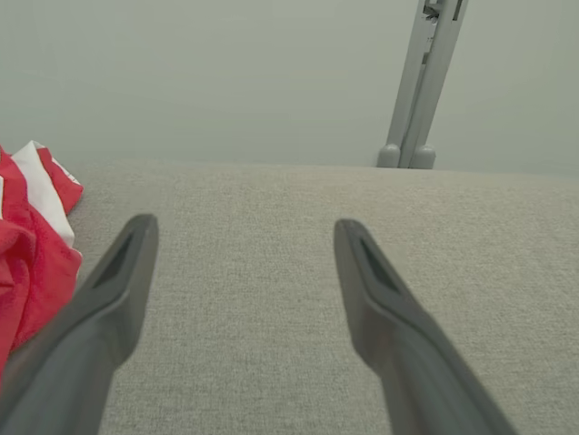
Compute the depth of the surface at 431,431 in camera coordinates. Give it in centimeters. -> 6.5 centimeters
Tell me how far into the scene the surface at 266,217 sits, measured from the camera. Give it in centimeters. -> 36.9 centimeters
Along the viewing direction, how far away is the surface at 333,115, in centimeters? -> 82.3 centimeters
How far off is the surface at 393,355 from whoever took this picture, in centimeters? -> 7.8 centimeters
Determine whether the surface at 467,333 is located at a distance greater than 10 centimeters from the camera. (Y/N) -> Y
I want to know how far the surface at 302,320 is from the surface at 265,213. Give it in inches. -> 4.7 inches
